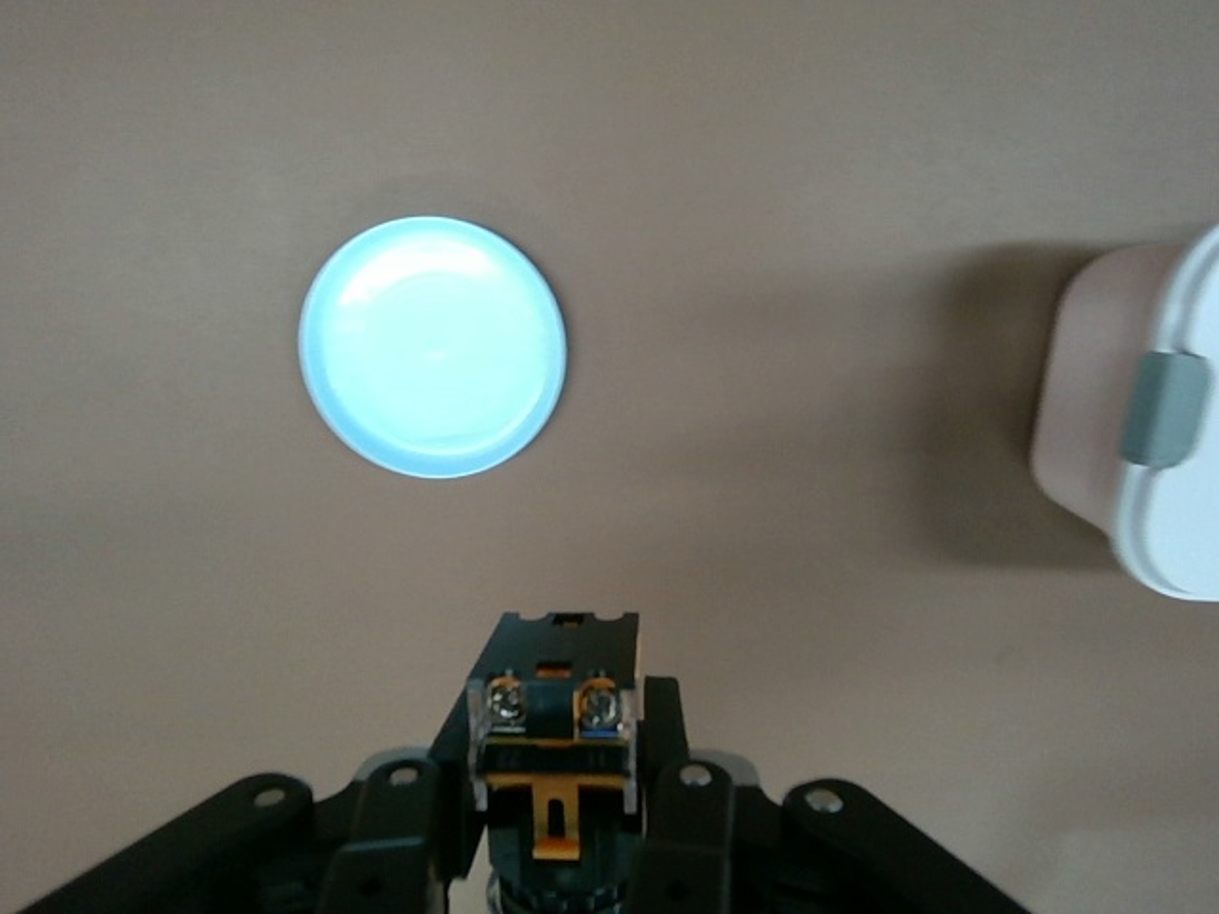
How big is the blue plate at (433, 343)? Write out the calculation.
Actual size ≈ 18.9 cm
Edge pixels: (299, 347), (564, 347)
Size in the image = 564 − 299 = 265 px
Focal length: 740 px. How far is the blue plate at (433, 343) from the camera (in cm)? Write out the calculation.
Depth = focal length × actual size / size in the image = 740 × 18.9 / 265 = 52.8 cm
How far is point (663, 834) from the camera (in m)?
0.10
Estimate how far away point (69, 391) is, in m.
0.54
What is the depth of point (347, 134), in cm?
50.5
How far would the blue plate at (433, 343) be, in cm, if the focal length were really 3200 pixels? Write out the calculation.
Depth = focal length × actual size / size in the image = 3200 × 18.9 / 265 = 228.2 cm
